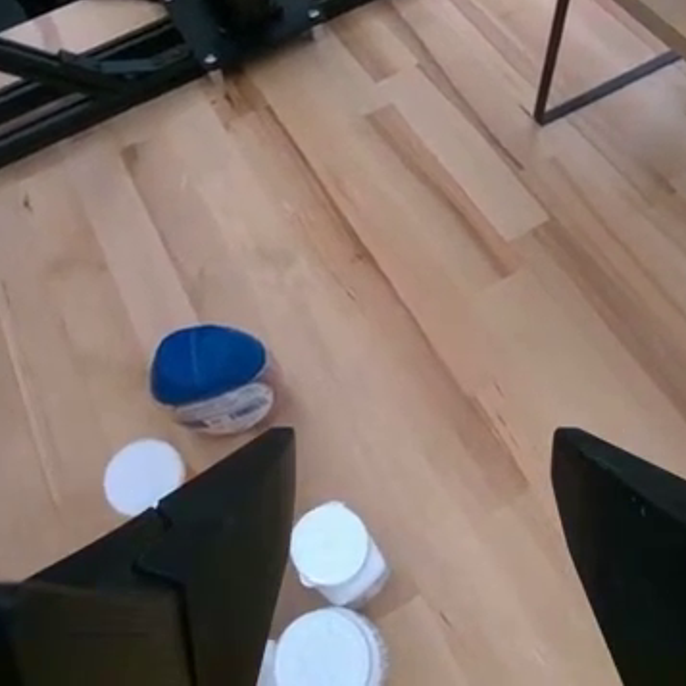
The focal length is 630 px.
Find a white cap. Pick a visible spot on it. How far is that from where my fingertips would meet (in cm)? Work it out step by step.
Where the fingertips would meet: at (433, 452), depth ≈ 10.9 cm
White cap: at (143, 475), depth ≈ 35.3 cm
Ahead = object depth − fingertip depth = 35.3 − 10.9 = 24.4 cm
Right of the fingertips ≈ -14.0 cm
Down from the fingertips ≈ 5.5 cm
Total distance = √(ahead² + right² + down²) = √(24.4² + (-14.0)² + 5.5²) = 28.7 cm
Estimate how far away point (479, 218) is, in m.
0.493
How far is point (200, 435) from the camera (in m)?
0.432
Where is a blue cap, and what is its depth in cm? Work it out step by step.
Position in the image: (208, 358)
Opposite edges: (151, 375), (263, 347)
Size in pixels = √((263 − 151)² + (375 − 347)²) = 115 px
Physical size ≈ 6.5 cm
Distance = focal length × physical size / size in pixels = 630 × 6.5 / 115 = 35.6 cm
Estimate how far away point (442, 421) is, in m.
0.423
